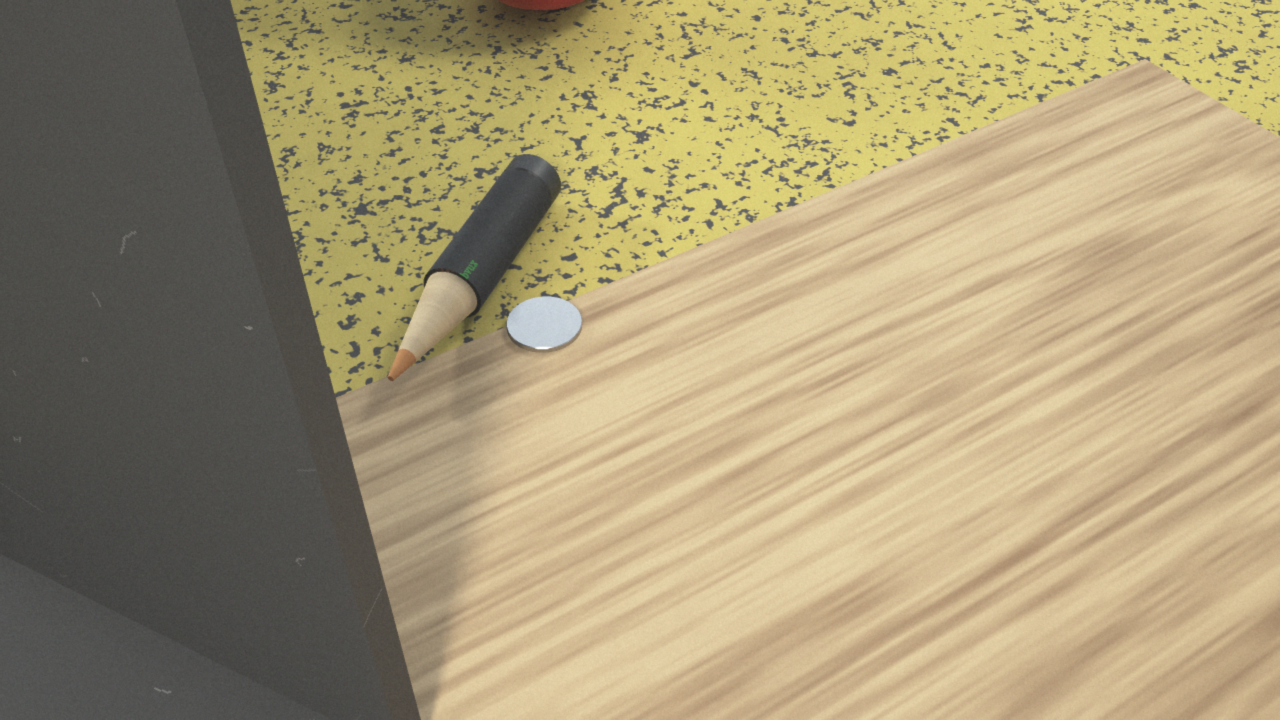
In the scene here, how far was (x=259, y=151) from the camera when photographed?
0.151 m

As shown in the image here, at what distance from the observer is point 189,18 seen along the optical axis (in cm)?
13.4

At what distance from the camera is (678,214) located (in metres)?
0.389

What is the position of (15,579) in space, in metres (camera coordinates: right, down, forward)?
(-0.144, 0.051, 0.283)

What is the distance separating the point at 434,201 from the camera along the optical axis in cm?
39.4

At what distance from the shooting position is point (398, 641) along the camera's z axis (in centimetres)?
23.3

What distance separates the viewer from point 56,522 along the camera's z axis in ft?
0.839

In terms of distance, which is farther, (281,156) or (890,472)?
(281,156)

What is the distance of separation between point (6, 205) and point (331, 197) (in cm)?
22.1

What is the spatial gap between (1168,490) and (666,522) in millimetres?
127

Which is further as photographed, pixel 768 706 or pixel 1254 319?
pixel 1254 319

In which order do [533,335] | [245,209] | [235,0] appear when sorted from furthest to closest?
[235,0]
[533,335]
[245,209]

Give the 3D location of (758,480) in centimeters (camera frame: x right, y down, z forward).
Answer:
(3.0, 3.1, 31.2)

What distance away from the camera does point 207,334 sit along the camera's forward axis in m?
0.175

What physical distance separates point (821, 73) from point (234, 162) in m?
0.330

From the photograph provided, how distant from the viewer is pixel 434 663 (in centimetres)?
27.5

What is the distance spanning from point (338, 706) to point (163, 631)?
4.9 centimetres
